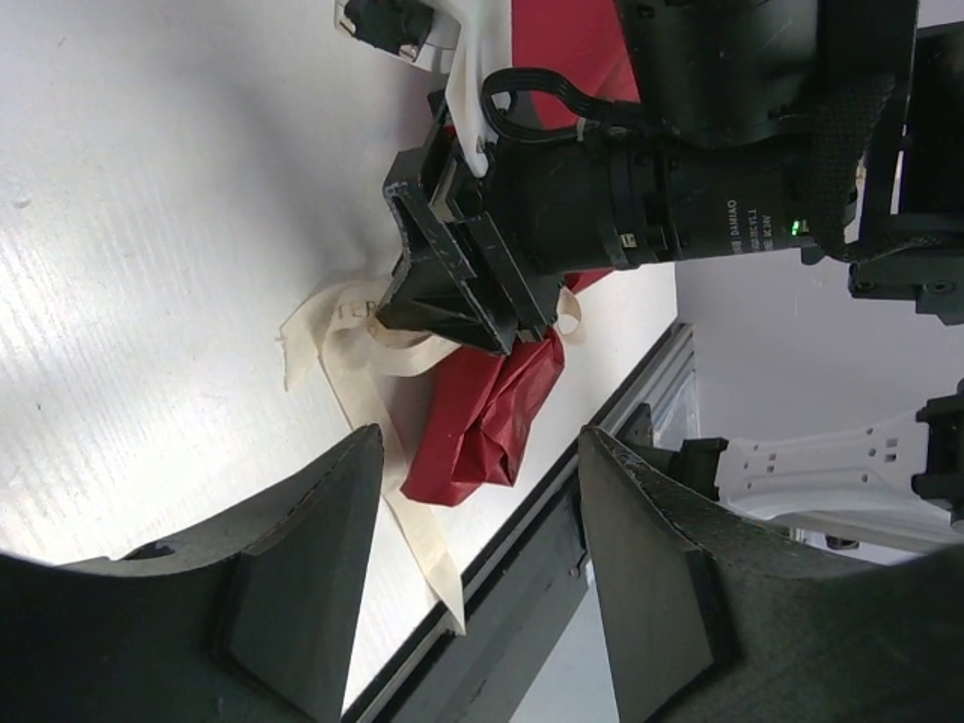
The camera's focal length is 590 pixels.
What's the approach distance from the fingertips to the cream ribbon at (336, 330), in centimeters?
13.6
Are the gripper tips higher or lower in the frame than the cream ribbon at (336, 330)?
lower
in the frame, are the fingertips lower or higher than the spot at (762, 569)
higher
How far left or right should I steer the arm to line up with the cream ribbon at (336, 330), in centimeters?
left: 7.8
